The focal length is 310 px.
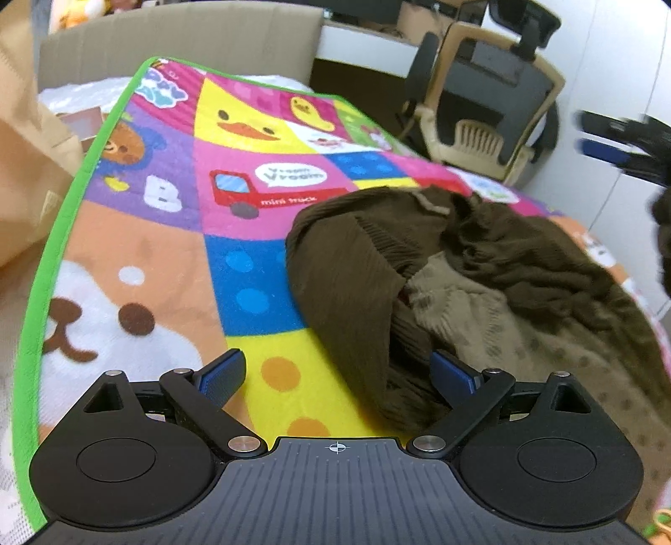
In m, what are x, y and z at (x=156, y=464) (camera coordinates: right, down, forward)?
(-0.038, 0.038, 0.047)

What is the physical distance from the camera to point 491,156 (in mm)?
971

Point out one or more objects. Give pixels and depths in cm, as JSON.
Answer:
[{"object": "office chair", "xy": [491, 105], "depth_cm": 87.2}, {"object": "bright patchwork play mat", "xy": [176, 235], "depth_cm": 19.9}]

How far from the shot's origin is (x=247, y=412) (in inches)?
5.25

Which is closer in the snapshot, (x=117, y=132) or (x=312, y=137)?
(x=117, y=132)

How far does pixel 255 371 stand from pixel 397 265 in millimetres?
115

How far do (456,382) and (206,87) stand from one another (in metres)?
0.52

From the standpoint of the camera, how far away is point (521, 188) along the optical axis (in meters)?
1.11

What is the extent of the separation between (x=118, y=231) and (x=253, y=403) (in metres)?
0.14

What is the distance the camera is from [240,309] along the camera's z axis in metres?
0.18

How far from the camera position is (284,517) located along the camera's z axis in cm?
4.0

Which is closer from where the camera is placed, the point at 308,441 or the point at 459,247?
the point at 308,441

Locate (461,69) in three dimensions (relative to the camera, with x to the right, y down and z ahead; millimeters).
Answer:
(369, -657, 784)

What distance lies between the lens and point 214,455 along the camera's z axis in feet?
0.19

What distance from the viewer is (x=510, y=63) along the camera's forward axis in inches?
27.84

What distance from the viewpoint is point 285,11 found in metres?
0.85

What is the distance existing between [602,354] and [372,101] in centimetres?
146.0

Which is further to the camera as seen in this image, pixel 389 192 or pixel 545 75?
pixel 545 75
